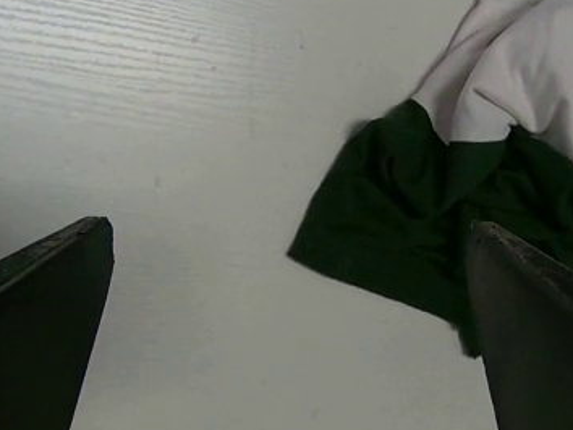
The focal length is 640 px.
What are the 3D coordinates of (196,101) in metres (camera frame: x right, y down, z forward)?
(-0.050, -0.064, 0.356)

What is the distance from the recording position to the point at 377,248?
41.8 cm

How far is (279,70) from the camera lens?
376mm

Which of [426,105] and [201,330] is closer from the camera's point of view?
[201,330]

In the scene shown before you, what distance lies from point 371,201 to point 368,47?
99 millimetres

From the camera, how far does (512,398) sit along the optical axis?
11.7 centimetres

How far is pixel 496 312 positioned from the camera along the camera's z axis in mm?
125

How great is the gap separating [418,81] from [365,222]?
104 mm

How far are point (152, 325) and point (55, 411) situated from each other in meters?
0.25

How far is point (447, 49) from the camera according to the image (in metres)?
0.43

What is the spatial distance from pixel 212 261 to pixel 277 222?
4.6cm

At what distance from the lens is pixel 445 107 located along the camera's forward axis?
412 millimetres

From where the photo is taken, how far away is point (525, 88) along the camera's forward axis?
40.6 cm

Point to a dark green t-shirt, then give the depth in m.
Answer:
[426, 214], 0.408 m

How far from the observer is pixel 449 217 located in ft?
1.41

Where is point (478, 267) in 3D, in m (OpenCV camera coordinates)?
(0.042, 0.011, 0.139)

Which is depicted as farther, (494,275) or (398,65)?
(398,65)

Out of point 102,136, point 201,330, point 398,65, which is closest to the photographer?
point 102,136
